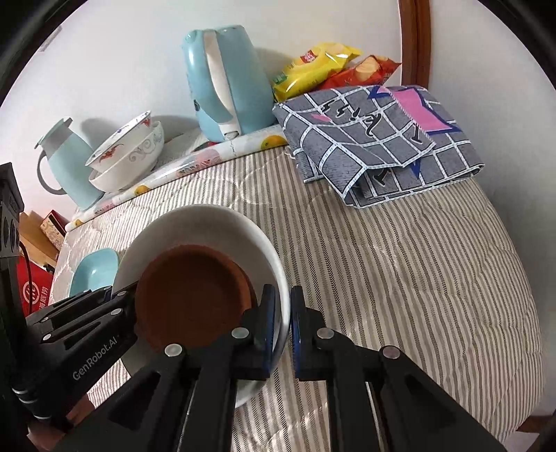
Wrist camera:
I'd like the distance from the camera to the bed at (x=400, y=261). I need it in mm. Looks like 190mm.
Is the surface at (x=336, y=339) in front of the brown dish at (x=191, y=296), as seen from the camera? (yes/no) Yes
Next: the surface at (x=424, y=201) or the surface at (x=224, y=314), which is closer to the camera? That would be the surface at (x=224, y=314).
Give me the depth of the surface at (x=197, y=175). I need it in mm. Estimated at 319mm.
